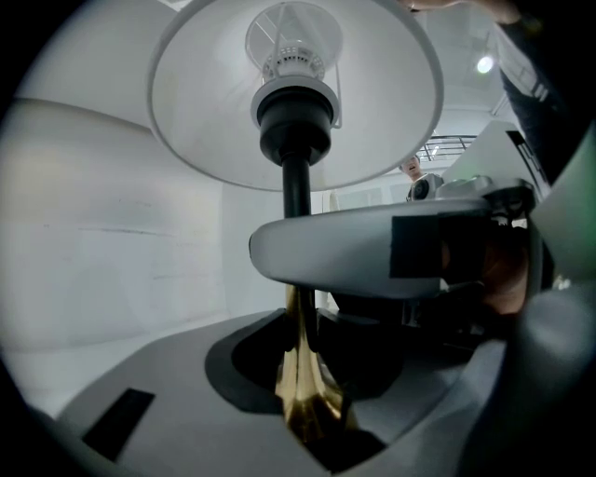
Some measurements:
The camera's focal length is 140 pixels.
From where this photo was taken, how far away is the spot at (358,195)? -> By my estimate, the spot at (358,195) is 3833 mm from the camera.
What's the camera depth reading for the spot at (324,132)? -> The camera sees the spot at (324,132) at a depth of 82 mm.
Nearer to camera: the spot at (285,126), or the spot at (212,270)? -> Of the spot at (285,126) and the spot at (212,270), the one in front from the camera's view is the spot at (285,126).
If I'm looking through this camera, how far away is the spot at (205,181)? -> The distance between the lens and the spot at (205,181) is 310 mm.
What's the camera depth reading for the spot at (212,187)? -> The camera is separated from the spot at (212,187) by 328 mm.
